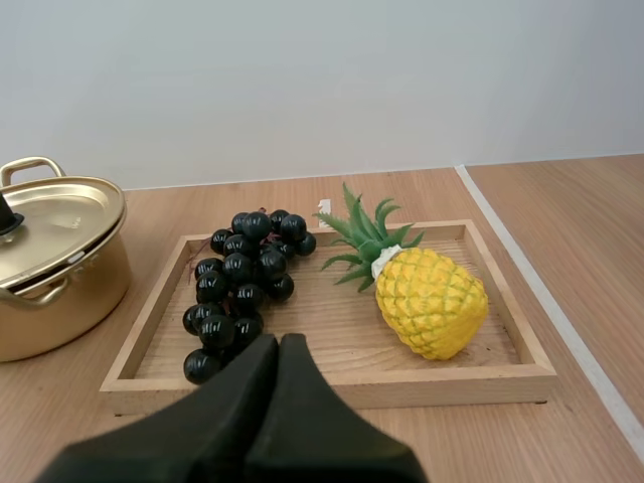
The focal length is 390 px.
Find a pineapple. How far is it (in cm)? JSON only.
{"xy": [430, 299], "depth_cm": 21.8}
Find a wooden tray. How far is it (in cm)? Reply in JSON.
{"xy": [504, 366], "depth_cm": 22.1}
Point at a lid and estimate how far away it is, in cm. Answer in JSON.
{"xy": [67, 211], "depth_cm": 31.1}
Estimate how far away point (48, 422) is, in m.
0.240
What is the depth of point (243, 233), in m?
0.308
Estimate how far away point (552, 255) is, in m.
0.331
